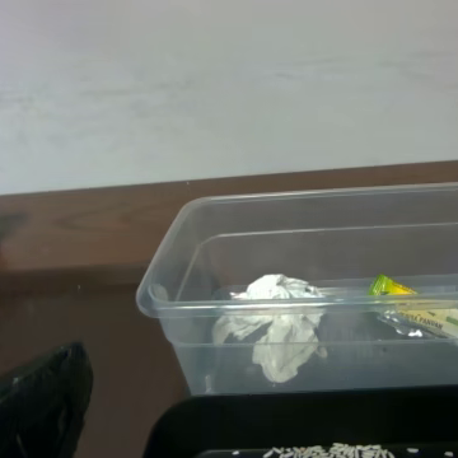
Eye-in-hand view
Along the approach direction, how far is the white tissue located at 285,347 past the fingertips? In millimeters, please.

111 mm

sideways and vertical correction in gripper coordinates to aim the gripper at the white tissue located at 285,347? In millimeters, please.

2 mm left, 86 mm down

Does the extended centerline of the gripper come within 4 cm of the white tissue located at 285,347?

Nope

